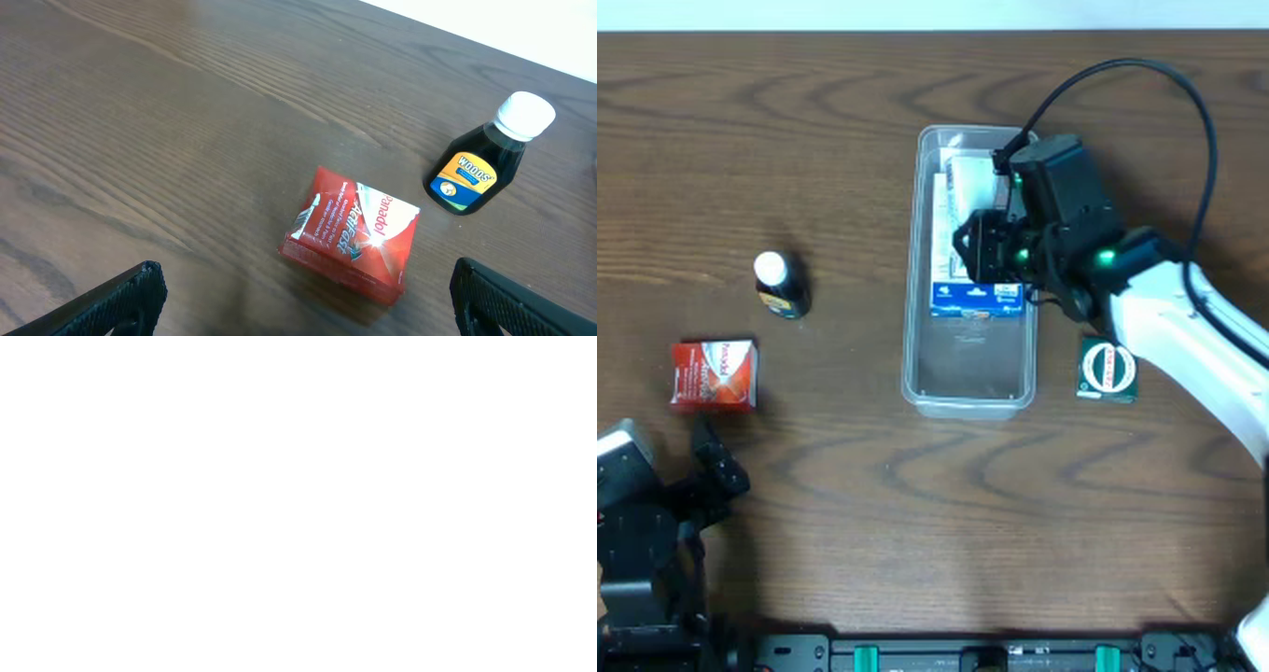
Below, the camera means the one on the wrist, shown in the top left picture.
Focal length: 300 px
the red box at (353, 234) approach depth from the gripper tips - 3.7in
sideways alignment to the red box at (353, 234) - Right by 1.4in
